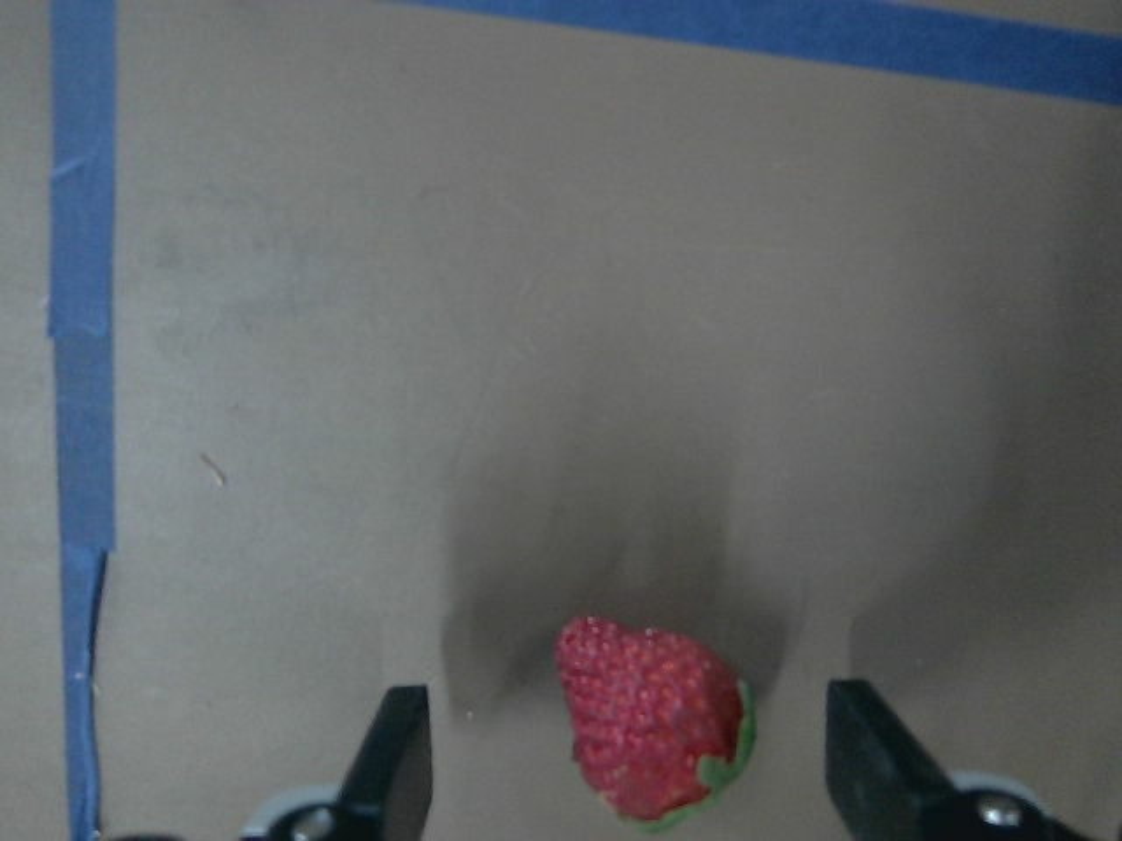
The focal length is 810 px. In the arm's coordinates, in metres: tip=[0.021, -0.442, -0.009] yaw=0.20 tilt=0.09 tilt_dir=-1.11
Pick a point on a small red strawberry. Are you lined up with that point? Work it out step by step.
Small red strawberry: pixel (660, 710)
Spot straight below the gripper: (625, 716)
Error right in the picture: about 0.003 m
Error up in the picture: about 0.017 m
Picture right, in the arm's axes = (cos(yaw), sin(yaw)) = (cos(0.20), sin(0.20)) = (0.980, 0.199)
Picture up, in the arm's axes = (-sin(yaw), cos(yaw)) = (-0.199, 0.980)
Move = error right * picture right + error up * picture up = 0.003 * (0.980, 0.199) + 0.017 * (-0.199, 0.980) = (0.000, 0.017) m
Target = tip + move = (0.021, -0.442) + (0.000, 0.017) = (0.021, -0.425) m
Length of the move = sqrt(0.000^2 + 0.017^2) = 0.017 m
Lined up (within 0.02 m)? 0.017 < 0.02, so yes
